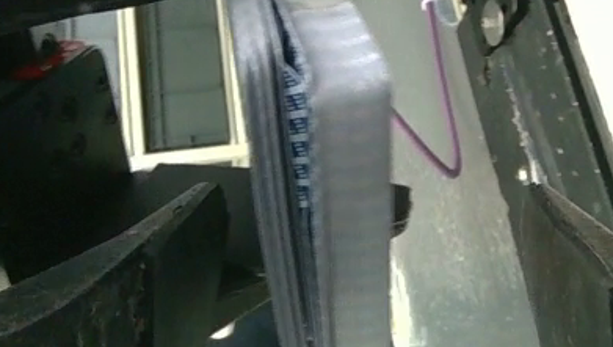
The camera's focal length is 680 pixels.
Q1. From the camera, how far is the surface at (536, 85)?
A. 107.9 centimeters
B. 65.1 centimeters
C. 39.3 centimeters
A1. C.

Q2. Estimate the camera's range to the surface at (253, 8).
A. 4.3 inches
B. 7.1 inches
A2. A.

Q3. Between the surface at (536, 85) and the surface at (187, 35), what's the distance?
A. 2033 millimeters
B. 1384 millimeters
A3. A.

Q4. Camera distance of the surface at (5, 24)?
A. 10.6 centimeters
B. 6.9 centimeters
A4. A.

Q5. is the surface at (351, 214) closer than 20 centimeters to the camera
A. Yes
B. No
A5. A.

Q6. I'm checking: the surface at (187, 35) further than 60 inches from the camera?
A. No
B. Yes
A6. B.

